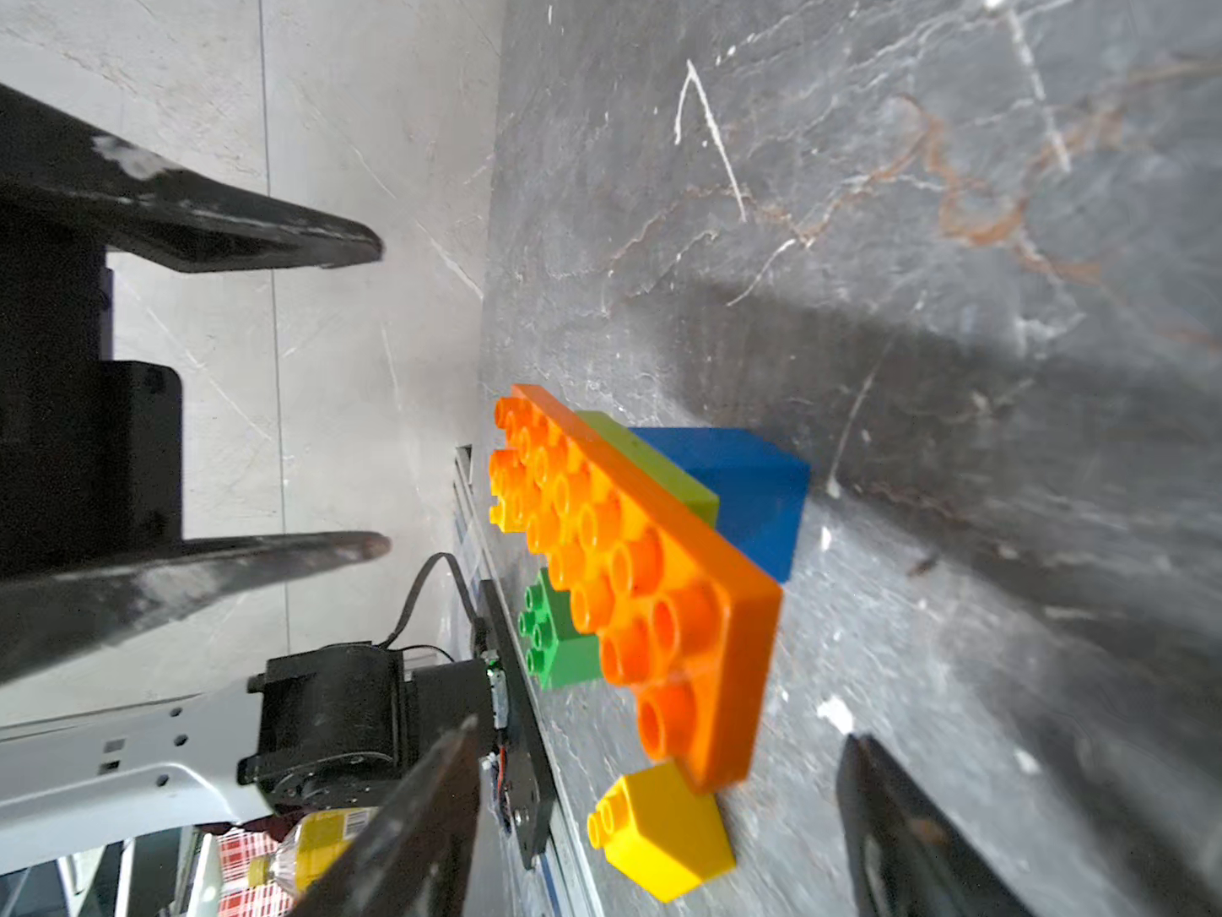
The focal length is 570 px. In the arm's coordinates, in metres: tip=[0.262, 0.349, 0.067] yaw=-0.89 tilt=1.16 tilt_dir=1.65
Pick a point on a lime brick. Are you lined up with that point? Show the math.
Lime brick: at (655, 463)
Going straight down, the gripper lands at: (904, 703)
Offset right in the picture: about -0.028 m
Offset up in the picture: about 0.048 m
Picture right, in the arm's axes = (cos(yaw), sin(yaw)) = (cos(-0.89), sin(-0.89)) = (0.629, -0.777)
Picture up, in the arm's axes = (-sin(yaw), cos(yaw)) = (0.777, 0.629)
Move = offset right * picture right + offset up * picture up = -0.028 * (0.629, -0.777) + 0.048 * (0.777, 0.629) = (0.020, 0.052) m
New position = tip + move = (0.262, 0.349) + (0.020, 0.052) = (0.282, 0.401) m
Distance to move = sqrt(0.020^2 + 0.052^2) = 0.056 m
Lined up (within 0.02 m)? 0.056 >= 0.02, so no
